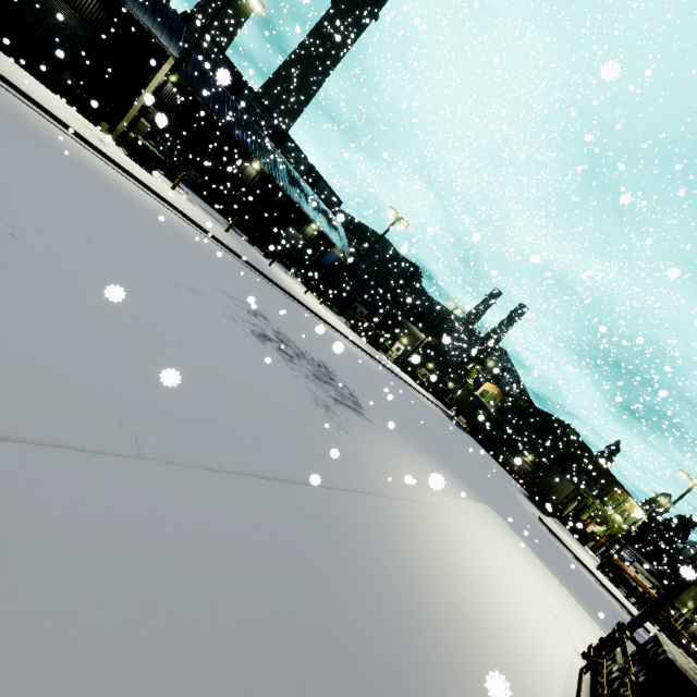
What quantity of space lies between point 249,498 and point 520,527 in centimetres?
1862

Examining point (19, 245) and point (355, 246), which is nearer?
point (19, 245)

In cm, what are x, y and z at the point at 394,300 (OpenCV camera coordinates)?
(593, -621, 4466)

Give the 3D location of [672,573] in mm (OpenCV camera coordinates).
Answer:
(44480, 30874, 47844)

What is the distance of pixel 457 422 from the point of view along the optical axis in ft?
159

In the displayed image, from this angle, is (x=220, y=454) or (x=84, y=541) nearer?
(x=84, y=541)

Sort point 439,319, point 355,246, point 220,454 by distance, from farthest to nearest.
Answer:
point 439,319
point 355,246
point 220,454

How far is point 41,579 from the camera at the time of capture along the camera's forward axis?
208 centimetres

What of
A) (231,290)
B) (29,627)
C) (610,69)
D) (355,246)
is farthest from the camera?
(355,246)

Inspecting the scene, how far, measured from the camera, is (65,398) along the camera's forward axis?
3564 millimetres

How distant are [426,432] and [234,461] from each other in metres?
16.9

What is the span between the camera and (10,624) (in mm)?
1841

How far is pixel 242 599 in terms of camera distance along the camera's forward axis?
9.63 ft

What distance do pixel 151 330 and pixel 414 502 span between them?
6.62m

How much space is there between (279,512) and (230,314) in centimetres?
710

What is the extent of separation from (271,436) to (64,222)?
19.2 ft

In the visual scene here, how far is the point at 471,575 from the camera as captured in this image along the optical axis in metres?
7.12

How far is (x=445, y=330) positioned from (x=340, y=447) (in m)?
51.4

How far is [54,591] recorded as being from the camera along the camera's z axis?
2.08 meters

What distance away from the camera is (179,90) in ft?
94.9

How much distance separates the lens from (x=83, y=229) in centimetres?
721

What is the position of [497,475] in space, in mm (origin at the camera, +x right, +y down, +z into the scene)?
(13050, 11138, 30594)

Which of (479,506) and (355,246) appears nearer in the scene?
(479,506)
